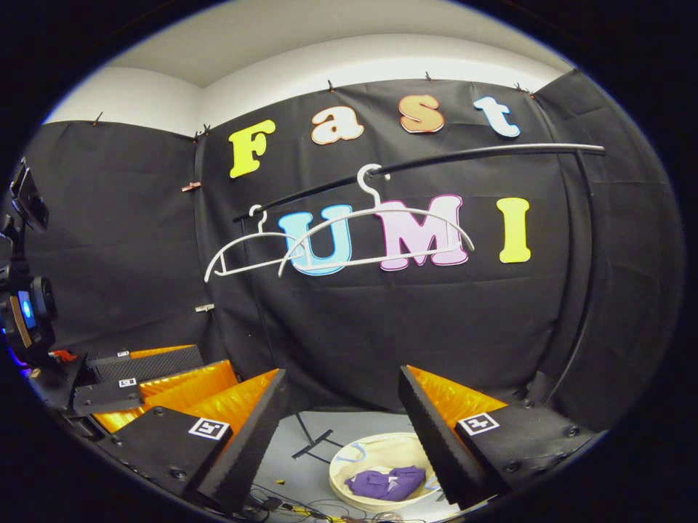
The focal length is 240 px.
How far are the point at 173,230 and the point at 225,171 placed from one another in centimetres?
41.5

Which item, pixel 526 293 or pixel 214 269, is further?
pixel 214 269

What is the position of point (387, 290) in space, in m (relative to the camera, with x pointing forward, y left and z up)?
(0.881, -0.148, -0.125)

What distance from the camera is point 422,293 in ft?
2.815

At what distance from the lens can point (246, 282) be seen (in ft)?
3.510

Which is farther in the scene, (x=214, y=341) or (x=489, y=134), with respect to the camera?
(x=214, y=341)

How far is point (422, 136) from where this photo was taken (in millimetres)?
795

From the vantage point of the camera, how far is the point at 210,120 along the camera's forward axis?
966 mm

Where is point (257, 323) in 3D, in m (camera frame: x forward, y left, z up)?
(1.102, 0.472, -0.366)

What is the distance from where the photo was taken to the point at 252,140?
2.983 ft

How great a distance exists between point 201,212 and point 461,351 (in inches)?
56.33

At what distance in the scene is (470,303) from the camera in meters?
0.827

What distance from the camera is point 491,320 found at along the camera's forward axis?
0.819 meters

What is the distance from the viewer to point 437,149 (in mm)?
791

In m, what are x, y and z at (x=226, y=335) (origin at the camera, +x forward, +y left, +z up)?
(1.077, 0.663, -0.458)

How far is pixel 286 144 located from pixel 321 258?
1.973 feet

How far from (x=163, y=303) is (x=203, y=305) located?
0.235m

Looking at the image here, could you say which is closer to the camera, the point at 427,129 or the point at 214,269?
the point at 427,129

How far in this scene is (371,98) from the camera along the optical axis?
0.801 metres

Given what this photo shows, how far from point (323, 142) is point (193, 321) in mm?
1115

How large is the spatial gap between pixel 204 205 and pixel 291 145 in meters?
0.545
